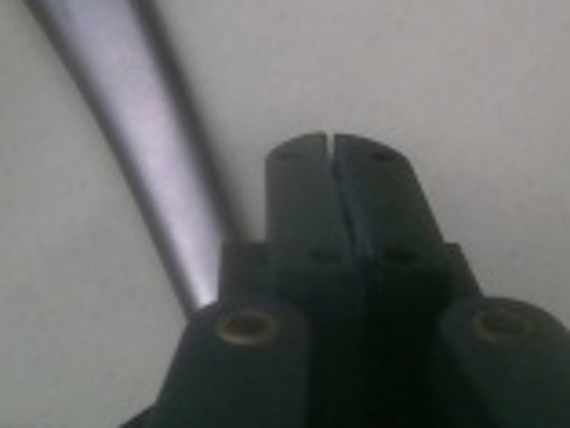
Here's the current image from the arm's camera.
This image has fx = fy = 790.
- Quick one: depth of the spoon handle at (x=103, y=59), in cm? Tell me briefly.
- Around 11.2 cm.
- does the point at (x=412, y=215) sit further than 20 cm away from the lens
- no
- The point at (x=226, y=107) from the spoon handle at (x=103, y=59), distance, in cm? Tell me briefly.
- Somewhere around 1.9 cm.
